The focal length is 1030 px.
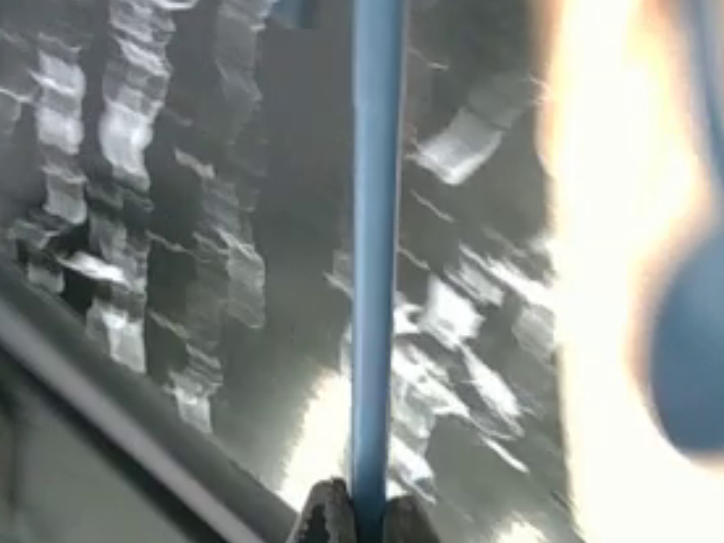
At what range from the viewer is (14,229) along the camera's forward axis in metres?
0.366

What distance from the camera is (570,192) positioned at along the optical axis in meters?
0.198

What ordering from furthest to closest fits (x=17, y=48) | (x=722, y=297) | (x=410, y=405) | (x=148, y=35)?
1. (x=17, y=48)
2. (x=148, y=35)
3. (x=410, y=405)
4. (x=722, y=297)

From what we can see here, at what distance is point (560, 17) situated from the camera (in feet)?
0.613

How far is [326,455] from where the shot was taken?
0.286 meters

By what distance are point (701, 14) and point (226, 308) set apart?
0.168 metres

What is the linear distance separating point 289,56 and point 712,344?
0.133 metres

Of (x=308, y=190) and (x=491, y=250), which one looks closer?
(x=491, y=250)

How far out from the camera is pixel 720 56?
174 millimetres

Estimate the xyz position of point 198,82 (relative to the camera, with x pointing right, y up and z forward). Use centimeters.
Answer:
(-4.4, 5.1, 28.6)

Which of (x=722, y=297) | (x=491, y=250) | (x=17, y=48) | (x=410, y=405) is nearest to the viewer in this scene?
(x=722, y=297)

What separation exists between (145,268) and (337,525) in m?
0.212

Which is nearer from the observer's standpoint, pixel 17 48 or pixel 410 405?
pixel 410 405

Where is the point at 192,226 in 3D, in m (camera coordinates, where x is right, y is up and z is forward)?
(-0.049, 0.012, 0.301)

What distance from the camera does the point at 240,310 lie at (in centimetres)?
29.6

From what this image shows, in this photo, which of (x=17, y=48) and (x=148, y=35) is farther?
(x=17, y=48)

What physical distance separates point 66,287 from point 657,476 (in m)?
0.227

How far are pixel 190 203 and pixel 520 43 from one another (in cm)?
11.9

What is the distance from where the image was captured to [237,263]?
293mm

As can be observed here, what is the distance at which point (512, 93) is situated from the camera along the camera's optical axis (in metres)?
0.222

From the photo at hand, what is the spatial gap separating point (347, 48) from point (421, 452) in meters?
0.101

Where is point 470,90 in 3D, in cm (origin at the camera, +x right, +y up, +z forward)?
(2.4, 3.9, 22.9)

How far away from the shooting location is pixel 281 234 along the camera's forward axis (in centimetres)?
27.8
